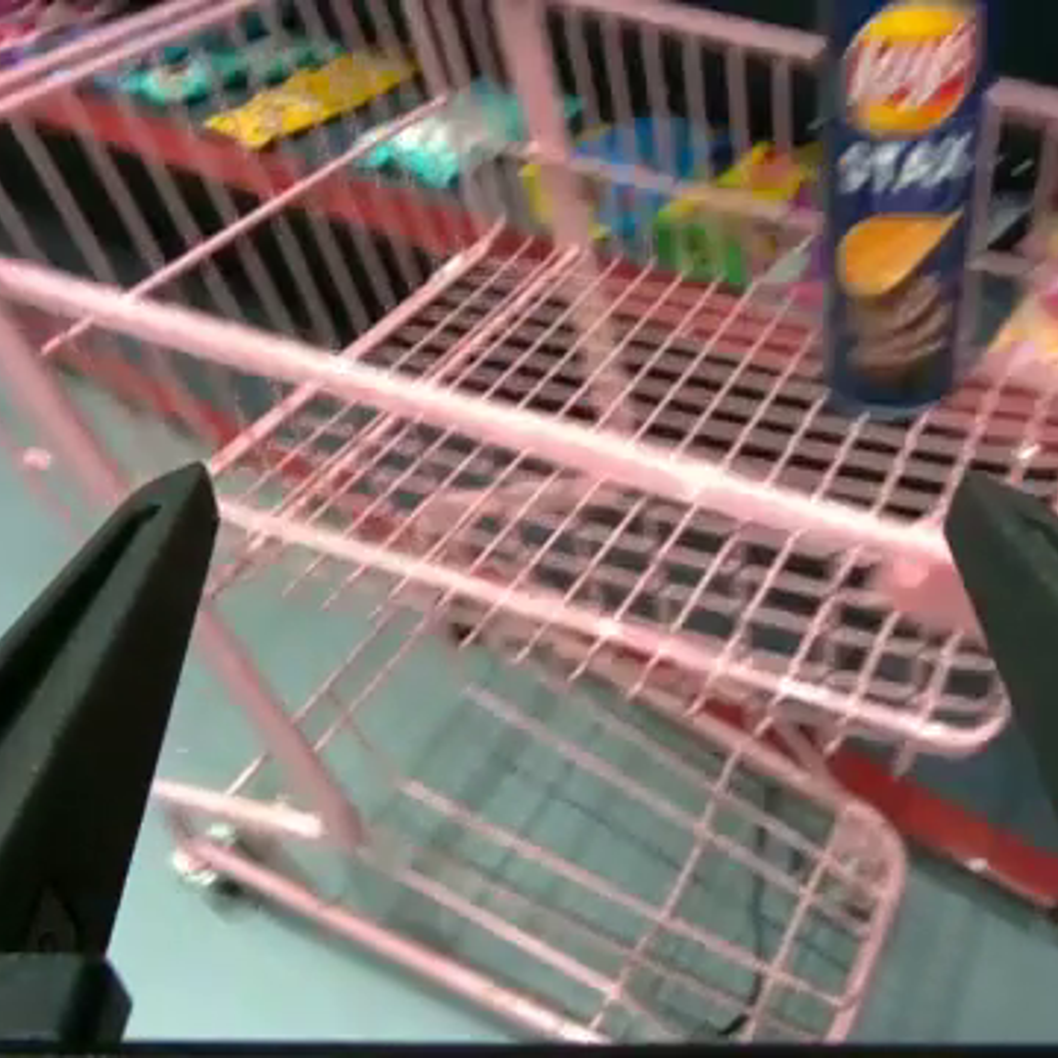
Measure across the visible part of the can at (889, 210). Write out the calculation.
Real size ≈ 5.8 cm
Endpoints: (827, 210), (974, 210)
Apparent size = 974 − 827 = 147 px
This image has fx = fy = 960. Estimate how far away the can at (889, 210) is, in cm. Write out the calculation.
Distance from the camera = focal length × real size / apparent size = 960 × 5.8 / 147 = 37.9 cm
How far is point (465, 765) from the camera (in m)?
0.992
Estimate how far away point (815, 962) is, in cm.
80.8
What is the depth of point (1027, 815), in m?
0.837
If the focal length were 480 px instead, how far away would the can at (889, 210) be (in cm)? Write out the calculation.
Distance from the camera = focal length × real size / apparent size = 480 × 5.8 / 147 = 18.9 cm
